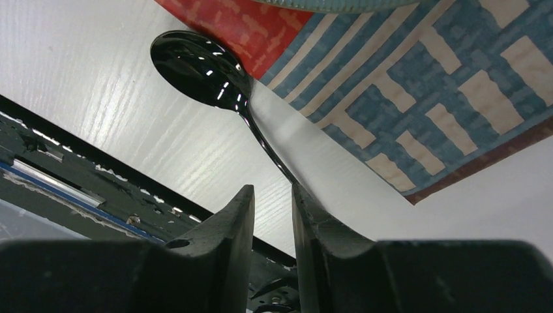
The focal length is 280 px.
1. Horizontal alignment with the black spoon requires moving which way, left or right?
left
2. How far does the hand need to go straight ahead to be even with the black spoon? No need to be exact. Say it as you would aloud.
four centimetres
